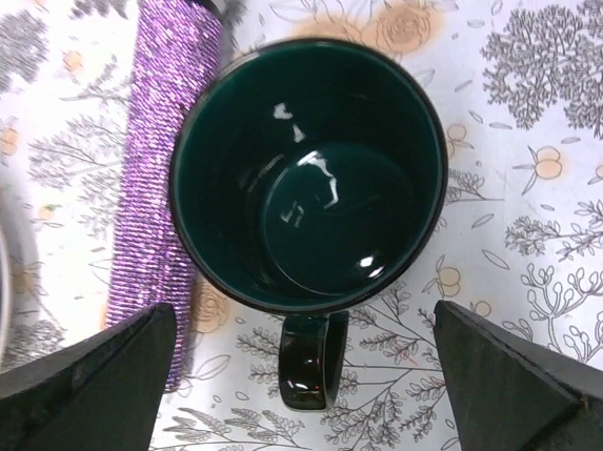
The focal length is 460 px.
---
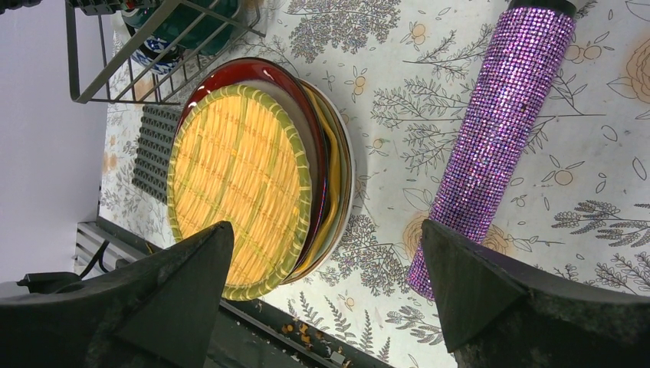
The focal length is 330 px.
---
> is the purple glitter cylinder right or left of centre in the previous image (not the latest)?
left
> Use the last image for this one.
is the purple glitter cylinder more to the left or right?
right
